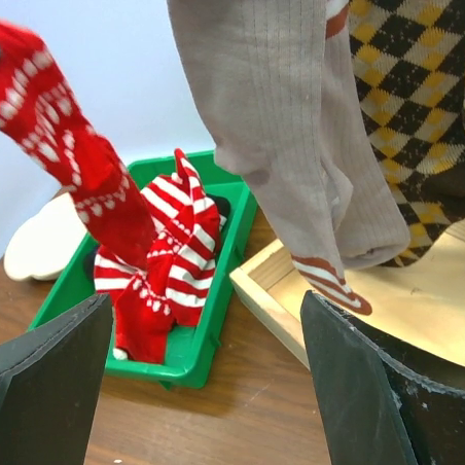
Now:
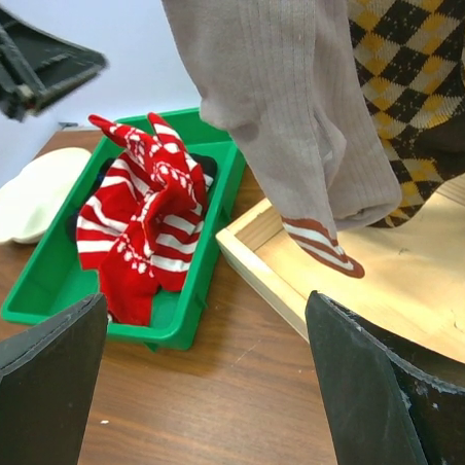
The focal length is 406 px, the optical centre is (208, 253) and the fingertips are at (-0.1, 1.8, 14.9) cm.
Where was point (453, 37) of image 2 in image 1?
[453, 92]
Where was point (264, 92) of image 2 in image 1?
[275, 143]
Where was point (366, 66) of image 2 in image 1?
[373, 117]
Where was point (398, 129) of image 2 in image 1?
[405, 174]
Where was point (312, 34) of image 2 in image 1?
[318, 94]
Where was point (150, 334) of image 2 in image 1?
[165, 372]
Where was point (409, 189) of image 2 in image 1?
[418, 231]
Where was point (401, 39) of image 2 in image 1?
[405, 94]
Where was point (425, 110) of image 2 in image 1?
[430, 157]
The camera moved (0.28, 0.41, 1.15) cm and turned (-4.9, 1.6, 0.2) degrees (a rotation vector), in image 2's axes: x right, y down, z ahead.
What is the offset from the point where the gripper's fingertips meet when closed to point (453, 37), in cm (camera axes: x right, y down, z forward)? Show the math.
Match in image 1: (453, 92)
Lens distortion: small
Without the rotation = (453, 92) rotated by (4.9, -1.6, -0.2) degrees = (446, 53)
Disparity in y = 53 - 37 = 16 px
Pixels from centre = 53 - 253 = -200 px
Depth = (focal length · move down - pixels from centre · move ahead) / disparity = (406 · 0.41 - (-200) · 1.15) / 16 = (166.46 - (-230)) / 16 = 396.46 / 16 = 24.8 cm
Right of the camera ≈ 15.2 cm
Down from the camera ≈ -13.4 cm
From the fingertips = (right, down, depth) - fingertips = (15.2, -13.4, 24.8) - (-0.1, 1.8, 14.9) = (15.3, -15.2, 9.9) cm
If I closed now, would that point be between the fingertips? no
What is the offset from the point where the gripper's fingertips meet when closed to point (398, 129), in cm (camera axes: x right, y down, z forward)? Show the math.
Match in image 1: (405, 174)
Lens distortion: small
Without the rotation = (405, 174) rotated by (4.9, -1.6, -0.2) degrees = (395, 138)
Disparity in y = 138 - 129 = 9 px, too small to triangulate
Estimated depth ≈ 30.1 cm
Right of the camera ≈ 14.2 cm
Down from the camera ≈ -9.3 cm
From the fingertips = (right, down, depth) - fingertips = (14.2, -9.3, 30.1) - (-0.1, 1.8, 14.9) = (14.3, -11.1, 15.2) cm
If I closed now, would that point be between the fingertips? no
